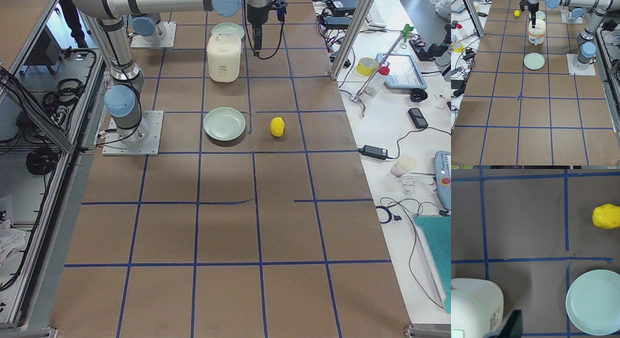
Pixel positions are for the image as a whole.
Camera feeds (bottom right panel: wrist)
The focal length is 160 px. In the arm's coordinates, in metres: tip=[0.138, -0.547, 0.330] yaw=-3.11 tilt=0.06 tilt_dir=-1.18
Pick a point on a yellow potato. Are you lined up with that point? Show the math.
Yellow potato: pixel (610, 216)
Spot straight below the gripper: (565, 268)
Error right in the image ≈ 0.117 m
Error up in the image ≈ 0.141 m
Image right, in the arm's axes = (cos(yaw), sin(yaw)) = (cos(-3.11), sin(-3.11)) = (-1.000, -0.032)
Image up, in the arm's axes = (-sin(yaw), cos(yaw)) = (0.032, -1.000)
Move = error right * image right + error up * image up = 0.117 * (-1.000, -0.032) + 0.141 * (0.032, -1.000) = (-0.112, -0.145) m
Goal = tip + move = (0.138, -0.547) + (-0.112, -0.145) = (0.026, -0.692) m
Length of the move = sqrt((-0.112)^2 + (-0.145)^2) = 0.183 m
Lined up (within 0.02 m)? 0.183 >= 0.02, so no
